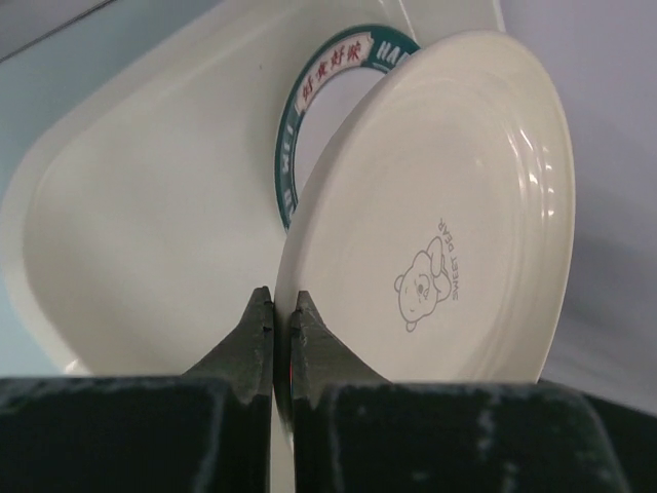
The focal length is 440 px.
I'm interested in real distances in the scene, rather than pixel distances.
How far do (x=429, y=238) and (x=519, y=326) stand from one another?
0.094 meters

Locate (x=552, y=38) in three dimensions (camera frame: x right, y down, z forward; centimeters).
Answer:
(16.6, -15.5, 34.2)

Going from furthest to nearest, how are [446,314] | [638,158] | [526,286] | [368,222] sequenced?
[638,158], [526,286], [446,314], [368,222]

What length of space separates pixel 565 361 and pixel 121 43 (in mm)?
606

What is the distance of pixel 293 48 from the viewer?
0.299 meters

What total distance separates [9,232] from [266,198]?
0.521ft

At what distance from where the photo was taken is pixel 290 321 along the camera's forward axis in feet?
0.371

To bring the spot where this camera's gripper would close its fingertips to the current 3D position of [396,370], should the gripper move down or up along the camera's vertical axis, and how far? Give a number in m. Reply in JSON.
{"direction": "down", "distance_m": 0.035}

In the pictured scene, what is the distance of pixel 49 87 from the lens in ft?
0.697

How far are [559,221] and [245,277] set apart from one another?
198 mm

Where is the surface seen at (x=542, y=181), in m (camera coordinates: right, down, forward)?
(0.107, -0.033, 0.230)

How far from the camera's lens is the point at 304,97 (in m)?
0.302

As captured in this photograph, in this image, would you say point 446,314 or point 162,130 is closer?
point 446,314

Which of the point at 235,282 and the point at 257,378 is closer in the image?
the point at 257,378

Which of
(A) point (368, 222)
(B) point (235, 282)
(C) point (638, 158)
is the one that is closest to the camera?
(A) point (368, 222)

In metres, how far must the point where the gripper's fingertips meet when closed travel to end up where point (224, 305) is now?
0.170

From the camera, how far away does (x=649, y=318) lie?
1.524ft

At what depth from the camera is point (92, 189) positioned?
232 mm

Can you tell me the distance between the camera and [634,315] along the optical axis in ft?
1.551

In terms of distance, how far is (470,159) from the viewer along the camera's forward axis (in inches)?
8.04

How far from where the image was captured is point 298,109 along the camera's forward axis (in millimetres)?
299

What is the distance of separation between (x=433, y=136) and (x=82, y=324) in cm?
21.2

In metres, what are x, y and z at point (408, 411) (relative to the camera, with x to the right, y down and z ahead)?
(0.006, 0.012, 0.034)

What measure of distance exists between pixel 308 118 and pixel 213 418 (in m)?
0.303

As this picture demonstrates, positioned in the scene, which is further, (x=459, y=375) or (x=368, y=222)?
(x=459, y=375)

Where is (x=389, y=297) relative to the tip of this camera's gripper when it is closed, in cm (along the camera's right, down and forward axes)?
(3.9, 0.2, 3.7)

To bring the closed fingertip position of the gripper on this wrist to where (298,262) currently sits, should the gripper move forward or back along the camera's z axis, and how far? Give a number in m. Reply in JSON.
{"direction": "back", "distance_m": 0.028}
